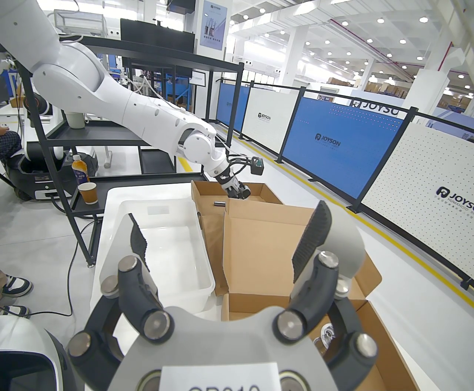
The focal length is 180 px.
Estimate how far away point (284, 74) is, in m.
4.296
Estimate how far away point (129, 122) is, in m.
0.399
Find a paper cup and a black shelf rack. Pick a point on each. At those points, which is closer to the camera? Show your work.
Paper cup: at (87, 190), depth: about 99.8 cm
Black shelf rack: at (97, 133), depth: about 80.8 cm
Compare the depths: 80.8 < 99.8
Closer: black shelf rack
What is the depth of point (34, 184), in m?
1.420
